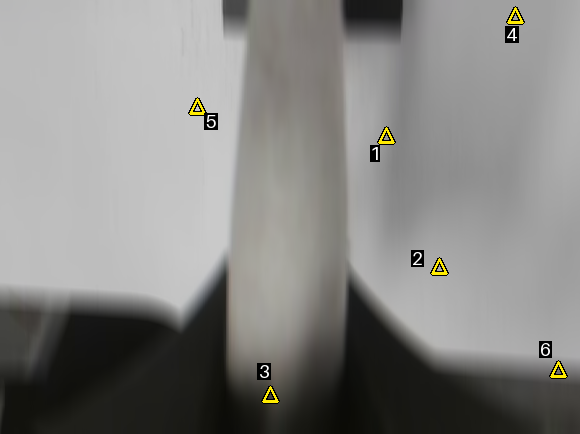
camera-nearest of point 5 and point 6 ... Point 5
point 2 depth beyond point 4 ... 5.8 cm
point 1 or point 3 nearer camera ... Point 3
